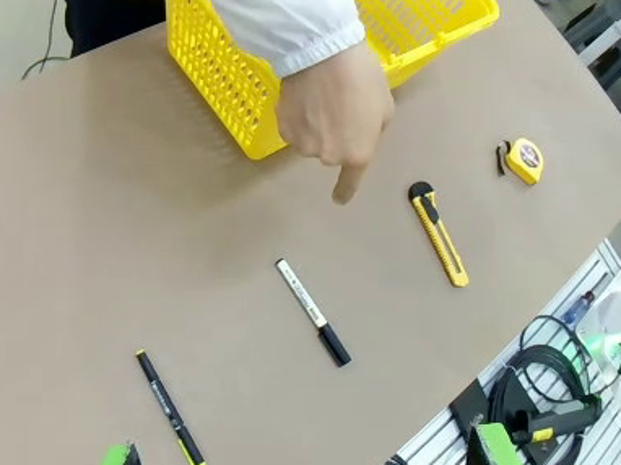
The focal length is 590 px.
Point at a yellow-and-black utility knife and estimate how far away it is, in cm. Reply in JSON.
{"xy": [423, 197], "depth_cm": 72.7}
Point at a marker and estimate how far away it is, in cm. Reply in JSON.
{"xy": [325, 334], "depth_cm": 64.0}
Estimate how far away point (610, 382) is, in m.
0.900
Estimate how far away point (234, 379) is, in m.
0.604
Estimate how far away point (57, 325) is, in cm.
56.9
